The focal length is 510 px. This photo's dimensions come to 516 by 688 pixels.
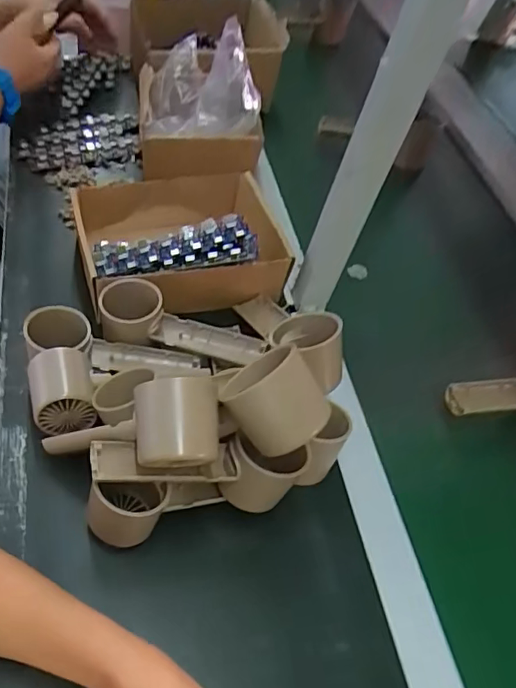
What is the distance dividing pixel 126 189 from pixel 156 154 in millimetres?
96

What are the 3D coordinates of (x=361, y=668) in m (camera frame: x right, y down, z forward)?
(0.078, 0.233, 0.345)

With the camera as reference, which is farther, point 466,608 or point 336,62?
point 336,62

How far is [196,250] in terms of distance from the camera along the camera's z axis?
555mm

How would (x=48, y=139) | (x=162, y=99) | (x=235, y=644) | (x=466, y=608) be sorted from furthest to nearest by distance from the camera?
(x=162, y=99)
(x=48, y=139)
(x=466, y=608)
(x=235, y=644)

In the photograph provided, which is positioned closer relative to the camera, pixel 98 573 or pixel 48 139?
pixel 98 573

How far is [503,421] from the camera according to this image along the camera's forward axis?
1.911 feet

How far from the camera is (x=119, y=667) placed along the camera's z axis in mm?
212

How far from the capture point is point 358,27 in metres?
1.235

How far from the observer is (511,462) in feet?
1.997

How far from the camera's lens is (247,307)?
23.16 inches

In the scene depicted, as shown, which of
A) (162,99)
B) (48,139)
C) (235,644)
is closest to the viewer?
(235,644)

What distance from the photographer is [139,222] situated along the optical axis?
2.192 feet

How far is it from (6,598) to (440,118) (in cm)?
86.8

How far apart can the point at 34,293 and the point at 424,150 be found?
1.962 ft

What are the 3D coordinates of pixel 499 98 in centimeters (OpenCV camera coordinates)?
(44.5, -43.0, 141.8)

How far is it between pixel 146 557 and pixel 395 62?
0.403 meters

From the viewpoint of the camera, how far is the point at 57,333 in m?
0.447

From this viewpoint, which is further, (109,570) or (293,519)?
(293,519)

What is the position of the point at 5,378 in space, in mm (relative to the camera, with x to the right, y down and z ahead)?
(-239, 30, 465)

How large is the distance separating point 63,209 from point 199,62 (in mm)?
279

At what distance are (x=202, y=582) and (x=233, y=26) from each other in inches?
27.54

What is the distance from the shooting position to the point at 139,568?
0.356m
